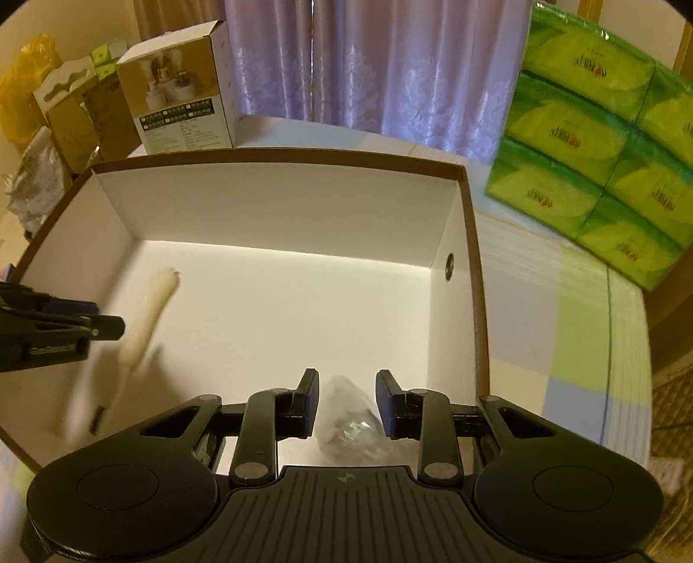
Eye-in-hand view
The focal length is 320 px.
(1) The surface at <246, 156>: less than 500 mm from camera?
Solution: yep
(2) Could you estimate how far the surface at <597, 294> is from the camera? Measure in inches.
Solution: 11.1 in
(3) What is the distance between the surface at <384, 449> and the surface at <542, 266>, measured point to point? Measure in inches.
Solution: 10.0 in
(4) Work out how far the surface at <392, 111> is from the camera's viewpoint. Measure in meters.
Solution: 1.176 m
